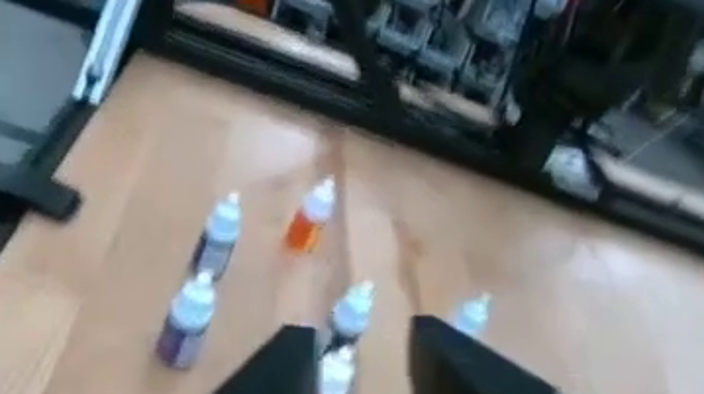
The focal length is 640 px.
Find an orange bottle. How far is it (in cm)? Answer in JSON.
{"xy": [314, 214], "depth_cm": 38.3}
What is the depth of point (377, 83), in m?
0.551
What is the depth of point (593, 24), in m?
0.493
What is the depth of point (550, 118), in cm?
56.8
